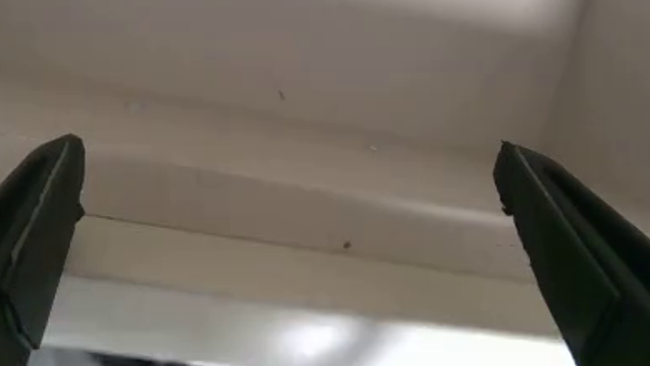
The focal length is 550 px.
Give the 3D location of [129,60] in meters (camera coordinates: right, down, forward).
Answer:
(-0.100, -0.063, 0.267)

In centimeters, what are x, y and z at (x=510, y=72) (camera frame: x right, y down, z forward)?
(9.8, -6.0, 30.4)

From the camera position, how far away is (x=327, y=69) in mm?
287

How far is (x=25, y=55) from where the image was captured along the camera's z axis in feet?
0.835

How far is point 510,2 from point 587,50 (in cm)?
4.5

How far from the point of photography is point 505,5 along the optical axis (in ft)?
0.966

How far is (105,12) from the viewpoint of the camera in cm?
25.8

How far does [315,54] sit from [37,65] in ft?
0.467

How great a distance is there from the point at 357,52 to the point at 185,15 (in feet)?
0.297

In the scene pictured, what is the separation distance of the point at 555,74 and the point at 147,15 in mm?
218

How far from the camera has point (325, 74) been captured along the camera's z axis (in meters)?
0.288

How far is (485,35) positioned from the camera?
29.7 cm

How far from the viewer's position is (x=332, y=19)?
0.281m

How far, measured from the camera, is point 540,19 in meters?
0.299

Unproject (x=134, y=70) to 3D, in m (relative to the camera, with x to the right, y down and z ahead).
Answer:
(-0.098, -0.058, 0.268)

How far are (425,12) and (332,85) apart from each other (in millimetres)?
61

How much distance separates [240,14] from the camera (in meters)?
0.272

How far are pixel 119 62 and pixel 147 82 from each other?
1.7 centimetres
